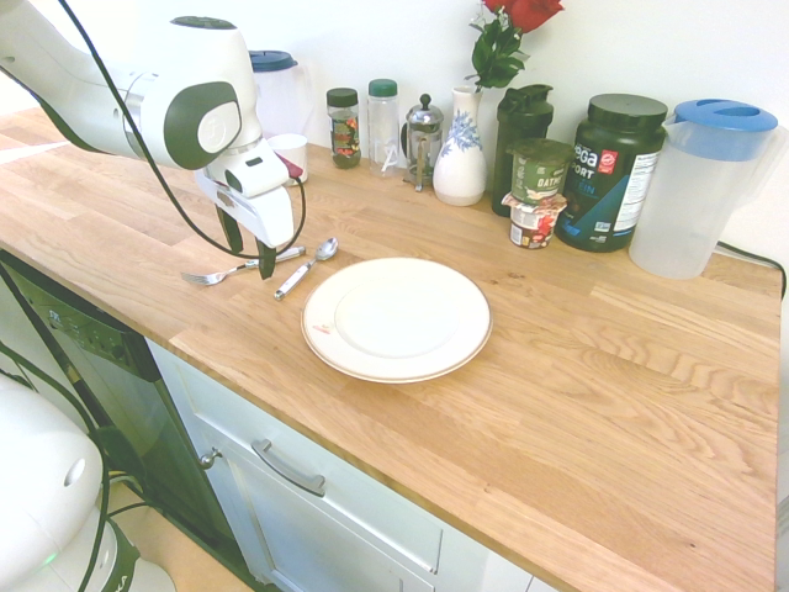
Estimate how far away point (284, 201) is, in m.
0.618
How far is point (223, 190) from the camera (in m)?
0.667
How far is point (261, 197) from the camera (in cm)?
60.2
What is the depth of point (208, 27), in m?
0.503
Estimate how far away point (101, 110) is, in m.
0.482
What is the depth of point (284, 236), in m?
0.640
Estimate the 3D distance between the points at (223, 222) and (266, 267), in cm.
10.4
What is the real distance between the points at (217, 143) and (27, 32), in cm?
17.2
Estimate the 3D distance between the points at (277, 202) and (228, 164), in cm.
7.2
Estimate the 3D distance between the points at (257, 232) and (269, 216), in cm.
4.9
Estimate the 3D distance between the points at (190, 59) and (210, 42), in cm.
3.1
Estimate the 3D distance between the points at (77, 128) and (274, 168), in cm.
20.5
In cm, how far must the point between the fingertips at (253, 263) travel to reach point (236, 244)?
4.3
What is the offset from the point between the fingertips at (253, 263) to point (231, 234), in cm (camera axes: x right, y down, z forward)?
-3.2, -4.3, -1.0
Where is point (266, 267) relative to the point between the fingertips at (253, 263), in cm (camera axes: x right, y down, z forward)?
3.4, 0.9, -5.0
